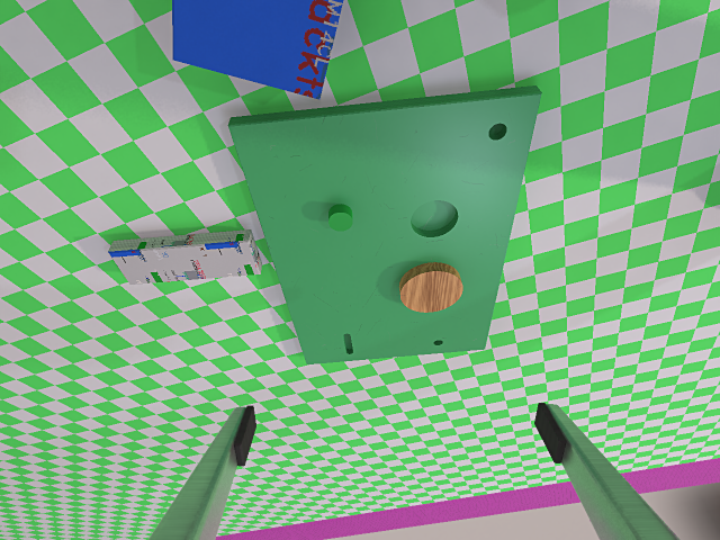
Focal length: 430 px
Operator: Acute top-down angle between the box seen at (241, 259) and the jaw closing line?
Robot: 3°.
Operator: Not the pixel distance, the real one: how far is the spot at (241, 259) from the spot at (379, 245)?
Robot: 8 centimeters.
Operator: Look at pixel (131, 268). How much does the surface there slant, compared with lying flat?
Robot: 0°.
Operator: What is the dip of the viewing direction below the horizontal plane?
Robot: 44°.
